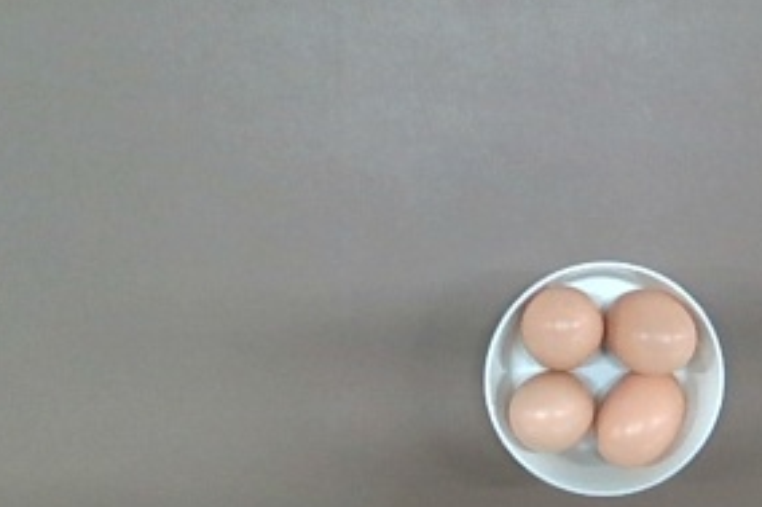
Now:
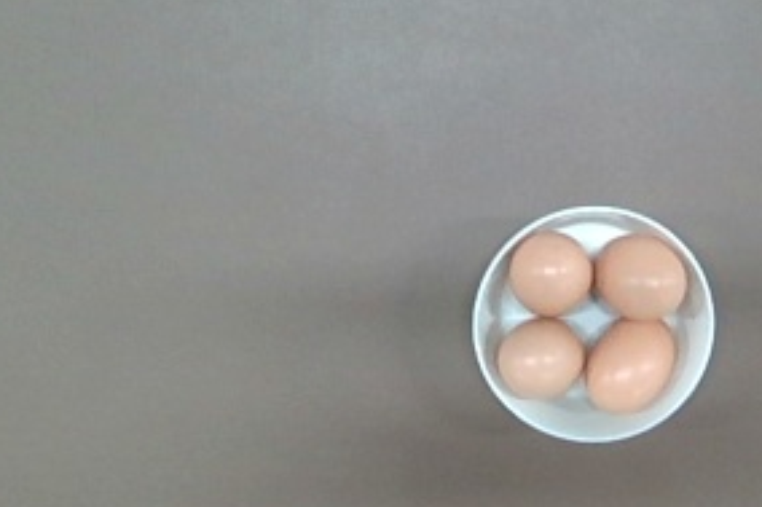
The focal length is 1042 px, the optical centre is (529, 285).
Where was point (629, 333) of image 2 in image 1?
[639, 387]
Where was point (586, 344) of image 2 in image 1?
[596, 398]
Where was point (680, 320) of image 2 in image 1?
[690, 375]
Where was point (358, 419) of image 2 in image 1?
[367, 470]
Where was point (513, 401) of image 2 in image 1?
[523, 453]
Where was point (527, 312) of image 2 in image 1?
[538, 365]
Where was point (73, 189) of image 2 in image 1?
[90, 238]
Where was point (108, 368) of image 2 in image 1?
[120, 416]
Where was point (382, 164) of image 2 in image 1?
[395, 217]
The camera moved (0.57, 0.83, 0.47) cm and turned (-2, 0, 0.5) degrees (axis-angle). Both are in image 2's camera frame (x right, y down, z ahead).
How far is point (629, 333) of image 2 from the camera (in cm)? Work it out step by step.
Same point in image 1: (639, 387)
Lens distortion: small
With the camera's turn undone = (639, 387) rotated by (2, 0, -0.5) degrees = (639, 349)
Parallax in y = 349 - 333 = 16 px
Pixels from centre = 349 - 285 = 64 px
Depth = (focal length × move down - pixels from centre × move ahead) / parallax = (1042 × 0.83 - 64 × 0.47) / 16 = (864.86 - 30.08) / 16 = 834.78 / 16 = 52.2 cm
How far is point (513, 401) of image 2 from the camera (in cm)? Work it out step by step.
Same point in image 1: (523, 453)
Lens distortion: small
With the camera's turn undone = (523, 453) rotated by (2, 0, -0.5) degrees = (524, 416)
Parallax in y = 416 - 401 = 15 px
Pixels from centre = 416 - 285 = 131 px
Depth = (focal length × move down - pixels from centre × move ahead) / parallax = (1042 × 0.83 - 131 × 0.47) / 15 = (864.86 - 61.57) / 15 = 803.29 / 15 = 53.6 cm
